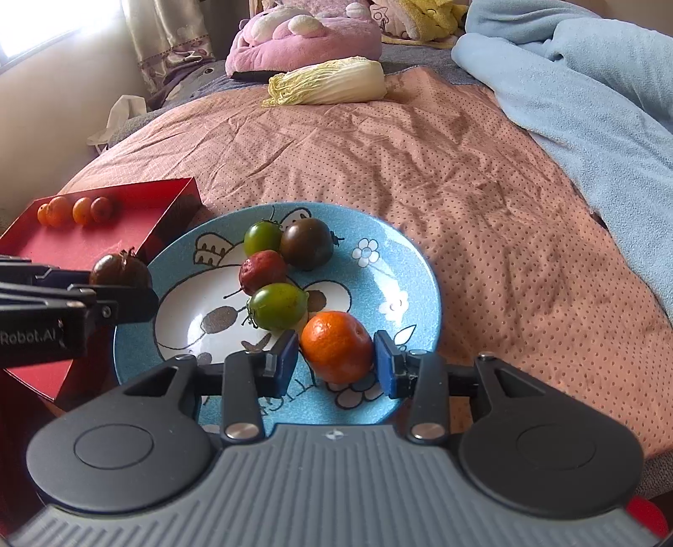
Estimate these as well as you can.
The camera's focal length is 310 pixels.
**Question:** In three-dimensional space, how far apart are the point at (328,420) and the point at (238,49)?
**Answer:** My estimate is 30.0 inches.

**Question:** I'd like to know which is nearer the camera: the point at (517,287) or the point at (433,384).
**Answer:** The point at (433,384), by the look of it.

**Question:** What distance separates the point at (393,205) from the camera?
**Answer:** Around 10.6 inches.

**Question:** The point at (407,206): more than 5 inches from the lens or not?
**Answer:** Yep

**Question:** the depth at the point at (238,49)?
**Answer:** 23.0 inches from the camera.

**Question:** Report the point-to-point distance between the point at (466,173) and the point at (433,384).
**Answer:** Best guess: 10.6 inches.

